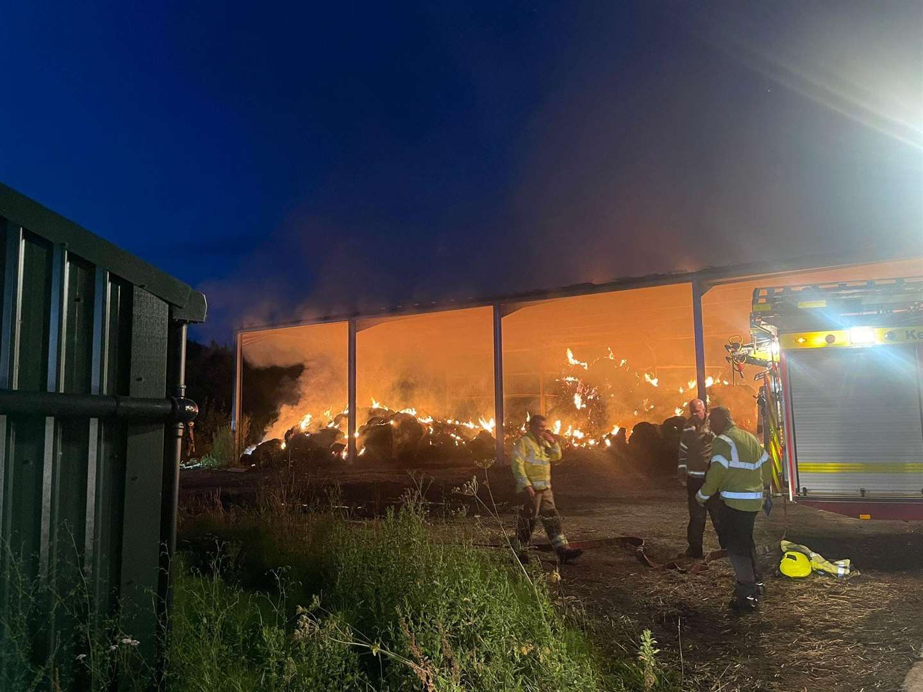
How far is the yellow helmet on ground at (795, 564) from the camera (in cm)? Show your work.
Edges: (779, 567), (812, 567)
Actual size ≈ 30.5 cm
Size in the image = 812 - 779 = 33 px
Focal length ≈ 640 px
Depth = focal length × actual size / size in the image = 640 × 30.5 / 33 = 591.5 cm
